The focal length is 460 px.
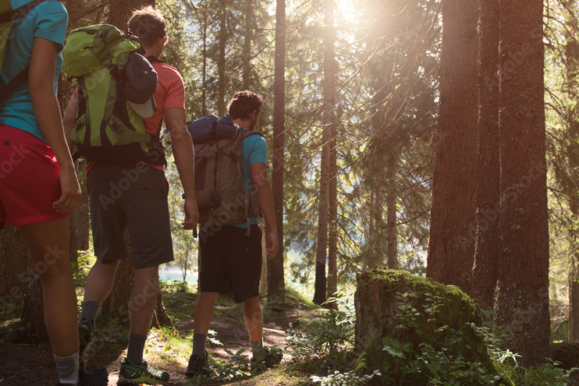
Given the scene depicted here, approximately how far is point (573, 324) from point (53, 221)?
18187 millimetres

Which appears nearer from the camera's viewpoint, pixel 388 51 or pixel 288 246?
pixel 388 51

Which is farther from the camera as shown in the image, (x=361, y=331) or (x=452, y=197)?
(x=452, y=197)

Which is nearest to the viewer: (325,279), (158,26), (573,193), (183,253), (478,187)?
(158,26)

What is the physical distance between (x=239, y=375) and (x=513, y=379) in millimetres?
1974

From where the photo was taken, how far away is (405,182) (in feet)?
43.8

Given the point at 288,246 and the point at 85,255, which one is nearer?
the point at 85,255

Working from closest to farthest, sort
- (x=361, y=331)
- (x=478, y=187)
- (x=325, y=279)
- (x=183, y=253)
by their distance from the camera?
(x=361, y=331), (x=478, y=187), (x=325, y=279), (x=183, y=253)

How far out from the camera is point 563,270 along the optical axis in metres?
13.6

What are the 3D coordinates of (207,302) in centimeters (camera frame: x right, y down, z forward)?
(-67, 91, 389)

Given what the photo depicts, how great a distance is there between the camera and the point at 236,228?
13.0 ft

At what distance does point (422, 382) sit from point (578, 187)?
7436 millimetres

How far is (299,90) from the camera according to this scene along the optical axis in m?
17.5

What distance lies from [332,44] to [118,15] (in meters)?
10.9

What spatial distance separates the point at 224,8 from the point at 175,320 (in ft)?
34.6

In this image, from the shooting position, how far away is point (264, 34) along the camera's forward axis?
15.7 meters

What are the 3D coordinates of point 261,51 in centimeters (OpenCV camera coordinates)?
(-85, -432, 1431)

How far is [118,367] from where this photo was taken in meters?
3.91

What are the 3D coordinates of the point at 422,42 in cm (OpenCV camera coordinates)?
(216, -244, 743)

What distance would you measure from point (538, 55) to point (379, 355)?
355 centimetres

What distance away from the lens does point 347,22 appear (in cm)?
871

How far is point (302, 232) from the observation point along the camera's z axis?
686 inches

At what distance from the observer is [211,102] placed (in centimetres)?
1565
